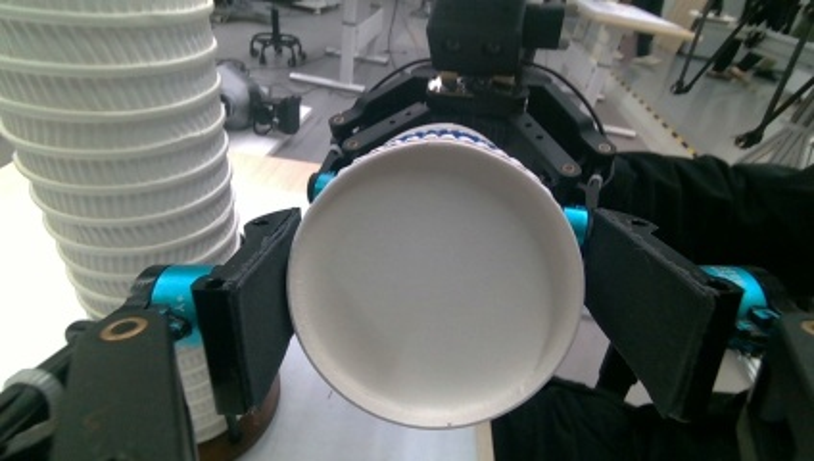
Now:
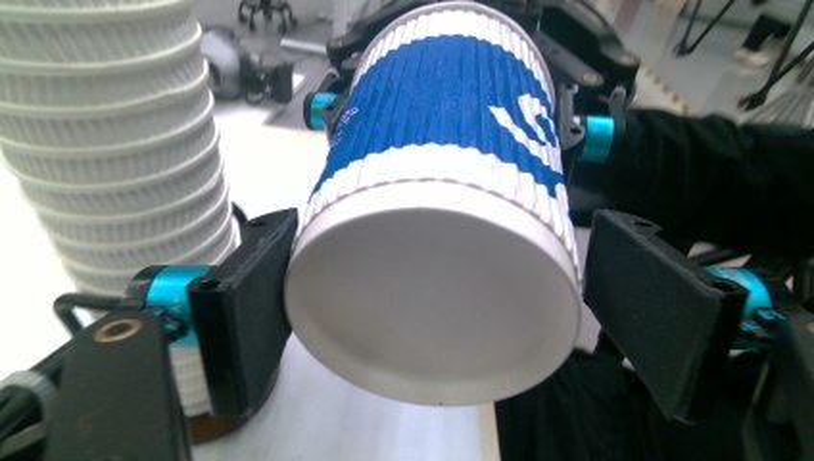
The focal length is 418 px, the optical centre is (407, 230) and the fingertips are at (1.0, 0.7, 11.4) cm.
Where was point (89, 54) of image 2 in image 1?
[121, 104]
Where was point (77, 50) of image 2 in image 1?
[111, 101]
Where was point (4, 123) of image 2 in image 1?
[39, 163]
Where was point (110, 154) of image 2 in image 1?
[132, 192]
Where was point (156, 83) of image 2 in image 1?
[178, 128]
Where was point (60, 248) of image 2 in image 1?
[76, 277]
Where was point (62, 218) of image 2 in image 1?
[81, 248]
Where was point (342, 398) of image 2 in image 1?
[342, 426]
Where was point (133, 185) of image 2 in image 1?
[150, 219]
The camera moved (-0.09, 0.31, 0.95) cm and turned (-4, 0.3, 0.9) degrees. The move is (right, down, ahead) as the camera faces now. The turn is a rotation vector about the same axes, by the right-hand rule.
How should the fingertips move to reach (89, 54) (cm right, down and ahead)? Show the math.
In image 1: (121, 104)
Lens distortion: small
Corrected for the turn = (121, 104) rotated by (4, -0.3, -0.9) degrees = (109, 76)
Parallax in y = 76 - 54 = 22 px
Pixels from centre = 76 - 230 = -154 px
Depth = (focal length * move down - pixels from centre * move ahead) / parallax = (418 * 0.31 - (-154) * 0.95) / 22 = (129.58 - (-146.3)) / 22 = 275.88 / 22 = 12.5 cm
Right of the camera = (x - centre x) * depth / focal length = (89 - 407) * 12.5 / 418 = -9.5 cm
Down from the camera = (y - centre y) * depth / focal length = (54 - 230) * 12.5 / 418 = -5.3 cm
Offset = (right, down, depth) - fingertips = (-9.5, -5.3, 12.5) - (1.0, 0.7, 11.4) = (-10.5, -6.0, 1.1) cm
Would closing now pinch that exact spot? no
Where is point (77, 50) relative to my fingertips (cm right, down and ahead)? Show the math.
In image 1: (111, 101)
Lens distortion: small
Corrected for the turn = (111, 101) rotated by (4, -0.3, -0.9) degrees = (98, 73)
Parallax in y = 73 - 50 = 23 px
Pixels from centre = 73 - 230 = -157 px
Depth = (focal length * move down - pixels from centre * move ahead) / parallax = (418 * 0.31 - (-157) * 0.95) / 23 = (129.58 - (-149.15)) / 23 = 278.73 / 23 = 12.1 cm
Right of the camera = (x - centre x) * depth / focal length = (77 - 407) * 12.1 / 418 = -9.6 cm
Down from the camera = (y - centre y) * depth / focal length = (50 - 230) * 12.1 / 418 = -5.2 cm
Offset = (right, down, depth) - fingertips = (-9.6, -5.2, 12.1) - (1.0, 0.7, 11.4) = (-10.6, -5.9, 0.7) cm
Would closing now pinch that exact spot? no
